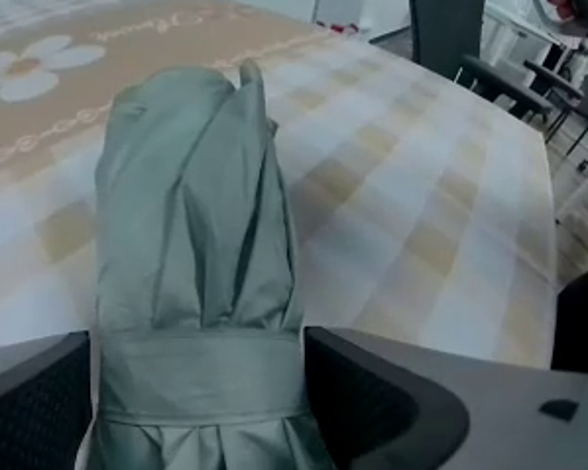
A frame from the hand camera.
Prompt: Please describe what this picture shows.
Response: A folded grey-green fabric item, which appears to be an umbrella, lies between two dark gripper fingers over a table with a checked and floral covering, with office chairs in the background.

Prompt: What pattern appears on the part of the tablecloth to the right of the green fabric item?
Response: A checked pattern

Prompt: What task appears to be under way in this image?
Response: The gripper appears to be grasping or handling a folded fabric item at the table.

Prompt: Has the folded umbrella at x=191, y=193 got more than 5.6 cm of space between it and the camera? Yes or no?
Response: Yes.

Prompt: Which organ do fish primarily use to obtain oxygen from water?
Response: Fish primarily use their gills to obtain oxygen from water.

